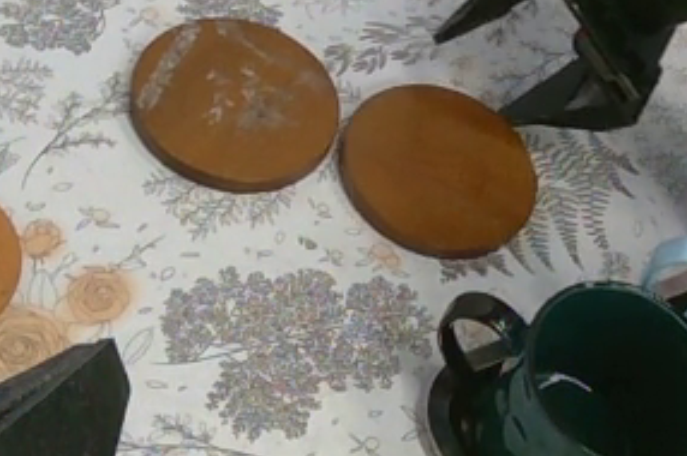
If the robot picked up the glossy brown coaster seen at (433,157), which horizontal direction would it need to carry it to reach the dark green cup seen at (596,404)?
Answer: Right
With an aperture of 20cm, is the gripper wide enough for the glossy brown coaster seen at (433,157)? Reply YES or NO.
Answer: YES
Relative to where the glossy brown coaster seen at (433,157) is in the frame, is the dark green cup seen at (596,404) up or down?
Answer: Down
